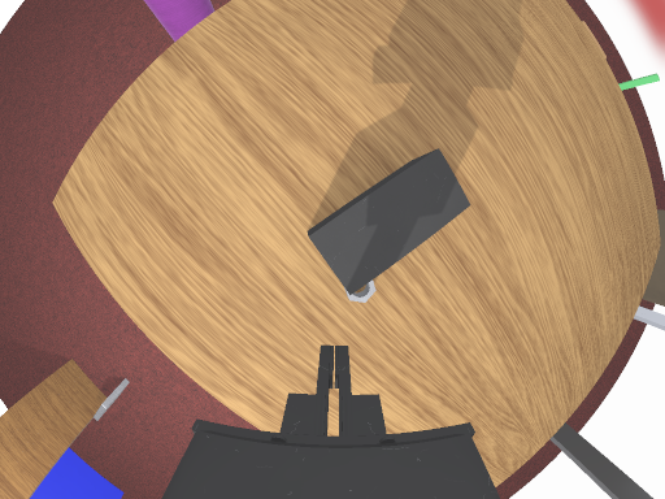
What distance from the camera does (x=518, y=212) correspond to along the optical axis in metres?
0.193

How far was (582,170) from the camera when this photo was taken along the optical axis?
0.199 meters

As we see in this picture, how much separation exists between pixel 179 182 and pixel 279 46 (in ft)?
0.410

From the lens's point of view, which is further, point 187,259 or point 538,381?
point 538,381

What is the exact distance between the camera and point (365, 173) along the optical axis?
0.573 feet

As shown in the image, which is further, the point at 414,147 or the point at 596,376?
the point at 596,376

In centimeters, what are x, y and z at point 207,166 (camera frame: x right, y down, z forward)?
(-8.6, -5.7, 16.2)

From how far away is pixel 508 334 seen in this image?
0.690 ft

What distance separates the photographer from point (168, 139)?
0.508ft

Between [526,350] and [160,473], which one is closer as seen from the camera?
[526,350]

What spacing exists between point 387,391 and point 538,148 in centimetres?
26.7

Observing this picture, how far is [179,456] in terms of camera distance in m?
1.225

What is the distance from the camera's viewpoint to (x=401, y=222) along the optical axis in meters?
0.140

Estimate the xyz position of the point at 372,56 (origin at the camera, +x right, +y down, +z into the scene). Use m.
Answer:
(0.030, -0.146, 0.162)

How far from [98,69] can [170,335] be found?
1798mm

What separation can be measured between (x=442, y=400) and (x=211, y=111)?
1.037ft

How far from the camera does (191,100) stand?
153 mm
